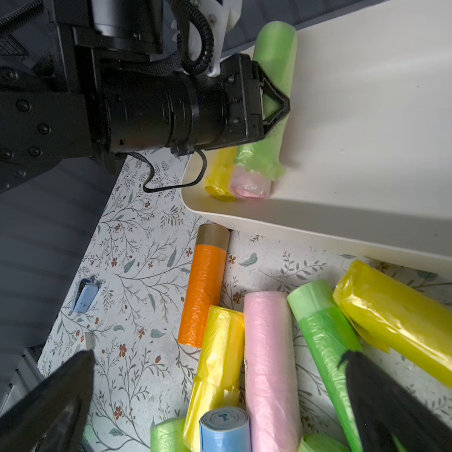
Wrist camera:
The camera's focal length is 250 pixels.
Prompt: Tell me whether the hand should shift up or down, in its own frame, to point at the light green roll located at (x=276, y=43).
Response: You'd move up.

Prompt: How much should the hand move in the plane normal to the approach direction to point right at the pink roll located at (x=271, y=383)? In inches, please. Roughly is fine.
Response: Go 2 in to the right and 5 in down.

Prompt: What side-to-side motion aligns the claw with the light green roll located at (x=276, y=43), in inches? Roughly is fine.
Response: Just about 2 in to the right.

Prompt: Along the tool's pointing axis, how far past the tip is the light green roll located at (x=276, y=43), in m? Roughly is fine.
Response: 0.26 m.

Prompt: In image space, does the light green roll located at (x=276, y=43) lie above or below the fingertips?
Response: In the frame, the light green roll located at (x=276, y=43) is above the fingertips.

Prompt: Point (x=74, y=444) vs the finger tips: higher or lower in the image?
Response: Point (x=74, y=444) is lower in the image.

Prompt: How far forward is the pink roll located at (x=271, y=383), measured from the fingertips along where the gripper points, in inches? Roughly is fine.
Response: 3 in.

